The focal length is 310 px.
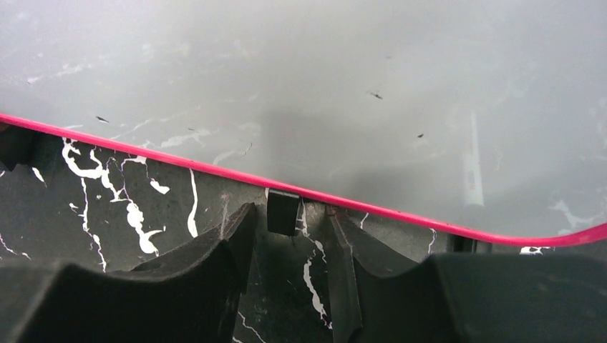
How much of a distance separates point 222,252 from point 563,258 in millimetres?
76

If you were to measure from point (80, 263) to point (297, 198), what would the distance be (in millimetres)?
120

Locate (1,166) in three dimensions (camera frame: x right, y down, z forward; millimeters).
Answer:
(-164, -5, 166)

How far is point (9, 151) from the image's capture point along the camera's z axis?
0.163 metres

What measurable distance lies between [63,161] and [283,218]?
12.6 centimetres

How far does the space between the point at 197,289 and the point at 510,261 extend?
0.186ft

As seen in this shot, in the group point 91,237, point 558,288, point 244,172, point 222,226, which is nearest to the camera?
point 558,288

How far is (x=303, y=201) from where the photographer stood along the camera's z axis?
15.5cm

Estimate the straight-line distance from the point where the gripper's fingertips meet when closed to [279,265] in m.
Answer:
0.027

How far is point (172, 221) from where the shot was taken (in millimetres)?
158

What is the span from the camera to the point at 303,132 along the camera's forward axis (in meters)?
0.115

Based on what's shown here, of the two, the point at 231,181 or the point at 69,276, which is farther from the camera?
the point at 231,181

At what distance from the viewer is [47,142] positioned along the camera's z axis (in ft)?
0.552

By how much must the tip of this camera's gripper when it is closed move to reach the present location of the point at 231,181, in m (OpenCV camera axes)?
(-0.029, -0.014, 0.010)

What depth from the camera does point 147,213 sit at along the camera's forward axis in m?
0.159

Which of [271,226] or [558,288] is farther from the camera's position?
[271,226]

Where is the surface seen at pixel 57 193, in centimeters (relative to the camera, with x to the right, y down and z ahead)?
(-13.1, 1.0, 16.4)

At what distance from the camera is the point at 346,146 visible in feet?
0.375

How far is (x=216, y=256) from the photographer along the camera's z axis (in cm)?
8.4

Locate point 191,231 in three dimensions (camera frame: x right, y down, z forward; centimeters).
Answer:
(-5.7, 2.9, 15.6)

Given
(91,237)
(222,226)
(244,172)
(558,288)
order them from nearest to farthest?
(558,288) → (222,226) → (244,172) → (91,237)

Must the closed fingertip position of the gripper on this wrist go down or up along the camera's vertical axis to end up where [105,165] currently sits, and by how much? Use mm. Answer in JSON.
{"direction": "up", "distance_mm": 23}

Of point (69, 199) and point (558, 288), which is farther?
point (69, 199)

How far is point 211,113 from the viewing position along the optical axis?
117 mm

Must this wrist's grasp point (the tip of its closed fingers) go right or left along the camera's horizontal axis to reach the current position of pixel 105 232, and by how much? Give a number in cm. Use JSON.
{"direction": "left", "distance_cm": 9.5}

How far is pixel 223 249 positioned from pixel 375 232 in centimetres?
8.4
